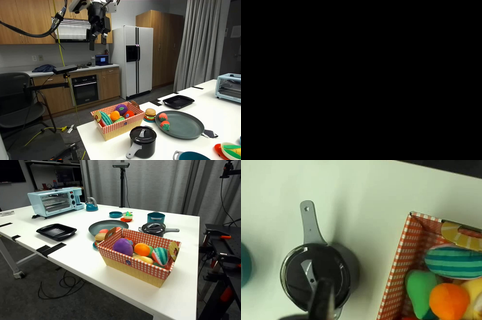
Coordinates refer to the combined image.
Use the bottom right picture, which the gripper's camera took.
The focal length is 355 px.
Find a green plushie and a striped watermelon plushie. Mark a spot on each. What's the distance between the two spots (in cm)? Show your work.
Green plushie: pixel (419, 292), depth ≈ 55.0 cm
Striped watermelon plushie: pixel (468, 262), depth ≈ 47.9 cm
Offset across the image ≈ 7.3 cm
Depth offset = 55.0 − 47.9 = 7.1 cm
Total distance = √(offset across the image² + depth offset²) = √(7.3² + 7.1²) = 10.2 cm
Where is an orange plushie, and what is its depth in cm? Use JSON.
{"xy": [449, 302], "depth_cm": 50.6}
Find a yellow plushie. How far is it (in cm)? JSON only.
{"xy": [476, 292], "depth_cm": 52.4}
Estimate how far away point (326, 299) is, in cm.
13.6
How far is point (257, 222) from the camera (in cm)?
68.1
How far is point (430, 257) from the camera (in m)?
0.538
